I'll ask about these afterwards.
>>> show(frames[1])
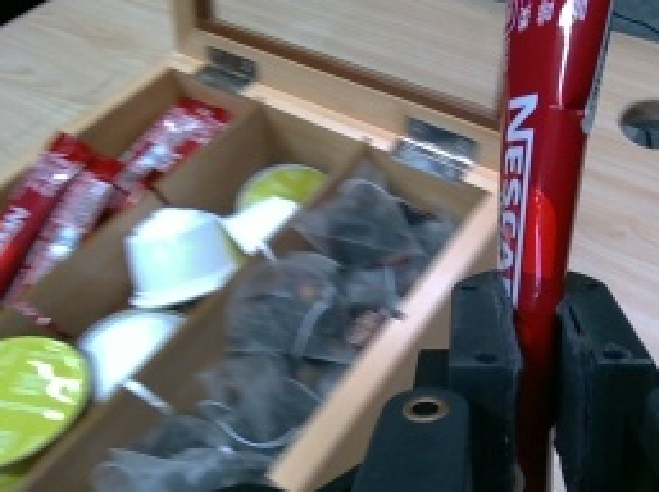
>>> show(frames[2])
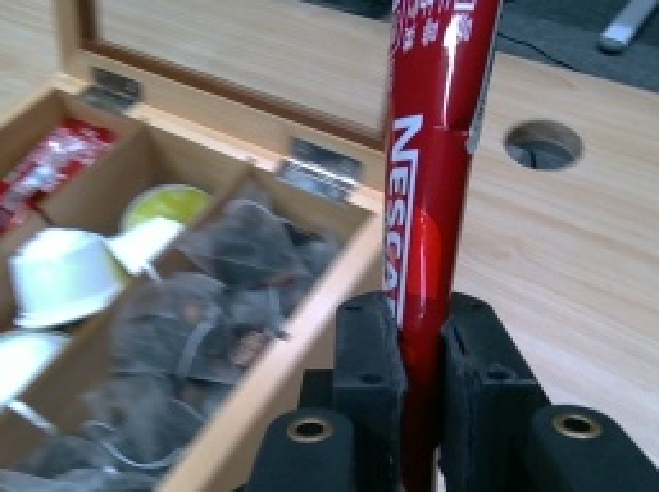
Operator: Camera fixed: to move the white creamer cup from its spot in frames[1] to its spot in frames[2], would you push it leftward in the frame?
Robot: yes
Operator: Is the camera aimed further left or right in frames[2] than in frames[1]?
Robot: right
